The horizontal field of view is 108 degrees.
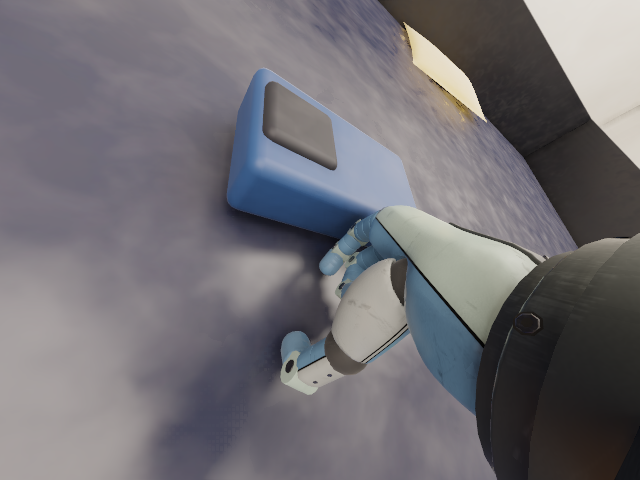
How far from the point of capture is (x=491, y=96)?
3.363 feet

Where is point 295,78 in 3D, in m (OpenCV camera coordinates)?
(-0.028, -0.184, 0.265)

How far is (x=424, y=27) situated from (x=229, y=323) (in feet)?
3.83

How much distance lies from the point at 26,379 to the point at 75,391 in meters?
0.01

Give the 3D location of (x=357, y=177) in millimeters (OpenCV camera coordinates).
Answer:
(26, -43, 158)

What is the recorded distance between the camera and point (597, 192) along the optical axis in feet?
3.23

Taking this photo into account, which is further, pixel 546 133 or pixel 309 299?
pixel 546 133

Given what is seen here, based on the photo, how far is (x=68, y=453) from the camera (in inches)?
3.07

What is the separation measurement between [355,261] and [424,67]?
0.82 metres

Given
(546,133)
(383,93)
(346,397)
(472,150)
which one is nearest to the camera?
(346,397)

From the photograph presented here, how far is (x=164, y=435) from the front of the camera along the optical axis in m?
0.09

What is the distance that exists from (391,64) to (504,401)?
0.67 m

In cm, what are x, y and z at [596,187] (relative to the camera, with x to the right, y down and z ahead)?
(118.5, -22.5, 99.4)

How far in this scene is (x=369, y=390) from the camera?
0.15 meters

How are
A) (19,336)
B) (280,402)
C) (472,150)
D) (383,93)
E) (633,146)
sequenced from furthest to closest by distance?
1. (633,146)
2. (472,150)
3. (383,93)
4. (280,402)
5. (19,336)

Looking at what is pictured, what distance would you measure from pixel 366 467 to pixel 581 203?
4.786ft

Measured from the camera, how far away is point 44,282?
9.1 centimetres

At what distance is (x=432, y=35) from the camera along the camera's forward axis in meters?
0.86

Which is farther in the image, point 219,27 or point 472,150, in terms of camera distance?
point 472,150

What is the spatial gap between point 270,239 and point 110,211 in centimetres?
8.3

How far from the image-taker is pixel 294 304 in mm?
147

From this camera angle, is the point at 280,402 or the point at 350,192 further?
the point at 350,192

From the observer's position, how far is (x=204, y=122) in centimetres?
16.7
